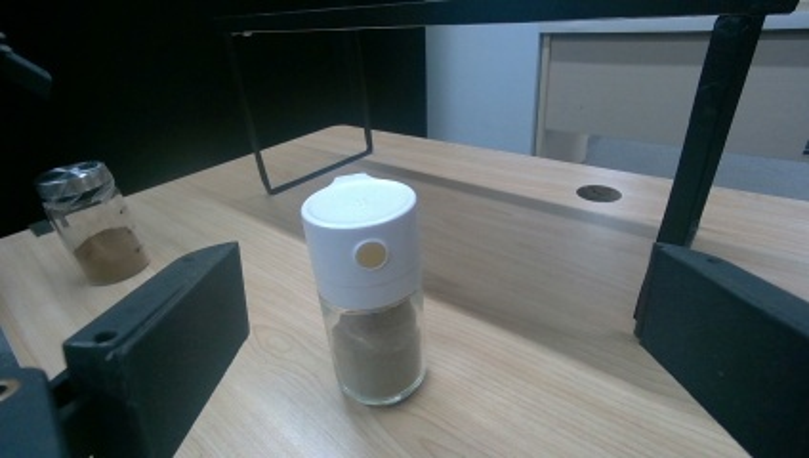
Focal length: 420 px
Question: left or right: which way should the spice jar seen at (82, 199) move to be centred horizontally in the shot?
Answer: Right.

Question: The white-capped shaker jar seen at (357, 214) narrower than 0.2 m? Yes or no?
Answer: Yes.

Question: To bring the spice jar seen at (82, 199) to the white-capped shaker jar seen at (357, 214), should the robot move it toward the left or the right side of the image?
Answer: Right.

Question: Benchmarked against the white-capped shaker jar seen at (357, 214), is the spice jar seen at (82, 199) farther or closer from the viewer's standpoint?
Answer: Farther.

